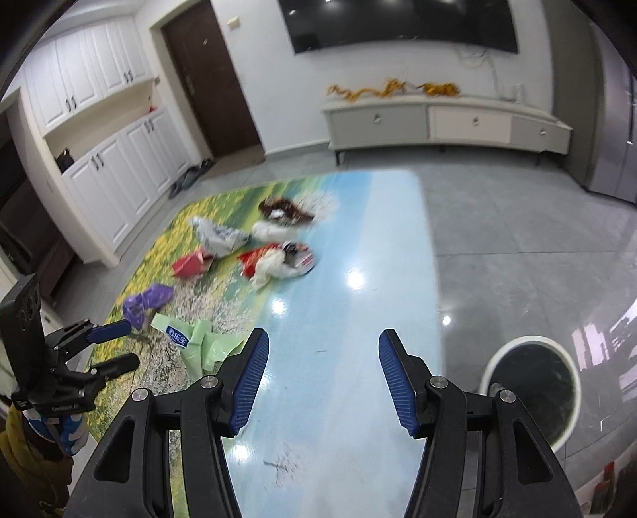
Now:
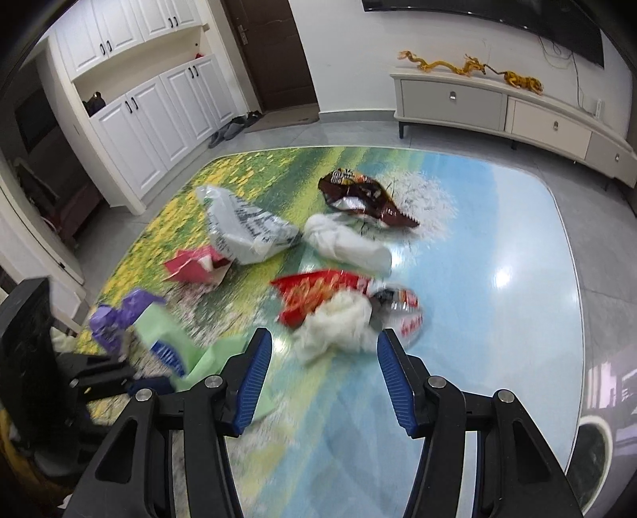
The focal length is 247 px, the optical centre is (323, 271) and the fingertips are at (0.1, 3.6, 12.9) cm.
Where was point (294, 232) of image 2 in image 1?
[247, 234]
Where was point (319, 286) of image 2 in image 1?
[260, 252]
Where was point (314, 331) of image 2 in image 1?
[259, 269]
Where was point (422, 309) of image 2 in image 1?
[313, 252]
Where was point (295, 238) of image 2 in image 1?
[248, 238]
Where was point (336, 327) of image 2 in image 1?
[267, 263]
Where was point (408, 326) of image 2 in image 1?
[305, 259]
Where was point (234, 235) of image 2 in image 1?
[214, 239]
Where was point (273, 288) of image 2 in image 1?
[238, 262]
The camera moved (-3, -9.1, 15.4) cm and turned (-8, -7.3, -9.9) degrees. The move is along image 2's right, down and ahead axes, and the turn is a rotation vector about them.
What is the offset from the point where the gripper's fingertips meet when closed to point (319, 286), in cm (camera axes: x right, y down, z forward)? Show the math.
In image 1: (260, 252)
Lens distortion: small
Without the rotation = (260, 252) rotated by (8, 7.3, 9.9) degrees = (299, 210)
Shift in y = 210 - 286 = -76 px
Pixels from centre = 210 - 271 = -61 px
Depth = (focal length * move down - pixels from centre * move ahead) / shift = (247 * (-9.1) - (-61) * 15.4) / (-76) = (-2247.7 - (-939.4)) / (-76) = -1308.3 / (-76) = 17.2 cm
Right of the camera = (x - centre x) * depth / focal length = (319 - 323) * 17.2 / 247 = -0.3 cm
Down from the camera = (y - centre y) * depth / focal length = (286 - 271) * 17.2 / 247 = 1.0 cm
Offset = (right, down, depth) - fingertips = (-0.3, 1.0, 17.2) - (0.1, 3.6, 12.9) = (-0.4, -2.6, 4.3) cm
Would closing now pinch that exact spot? no
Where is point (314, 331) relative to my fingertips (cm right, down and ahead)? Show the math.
In image 1: (259, 269)
Lens distortion: small
Without the rotation = (259, 269) rotated by (8, 7.3, 9.9) degrees = (295, 227)
Shift in y = 227 - 331 = -104 px
Pixels from centre = 227 - 271 = -44 px
Depth = (focal length * move down - pixels from centre * move ahead) / shift = (247 * (-9.1) - (-44) * 15.4) / (-104) = (-2247.7 - (-677.6)) / (-104) = -1570.1 / (-104) = 15.1 cm
Right of the camera = (x - centre x) * depth / focal length = (314 - 323) * 15.1 / 247 = -0.6 cm
Down from the camera = (y - centre y) * depth / focal length = (331 - 271) * 15.1 / 247 = 3.7 cm
Offset = (right, down, depth) - fingertips = (-0.6, 3.7, 15.1) - (0.1, 3.6, 12.9) = (-0.7, 0.1, 2.2) cm
Would closing now pinch that exact spot? no
